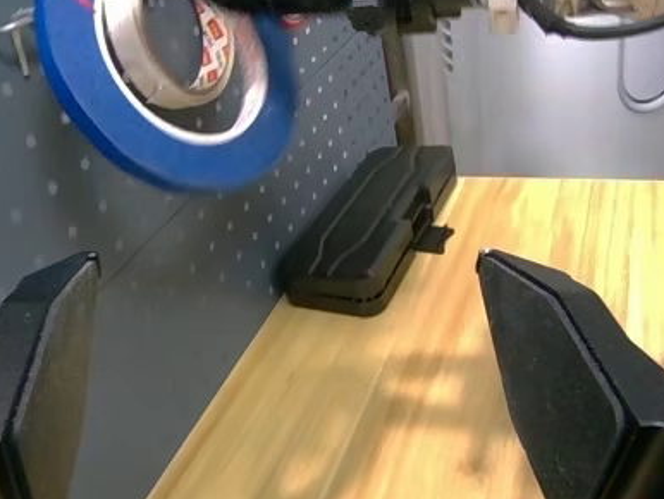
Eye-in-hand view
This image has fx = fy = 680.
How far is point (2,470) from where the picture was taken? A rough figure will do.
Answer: ~0.08 meters
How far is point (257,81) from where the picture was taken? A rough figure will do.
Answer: ~0.34 meters
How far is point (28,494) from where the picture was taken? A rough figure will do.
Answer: ~0.08 meters
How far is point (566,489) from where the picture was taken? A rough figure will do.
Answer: ~0.10 meters
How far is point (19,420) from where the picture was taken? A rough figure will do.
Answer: ~0.08 meters
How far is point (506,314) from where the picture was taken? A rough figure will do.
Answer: ~0.12 meters
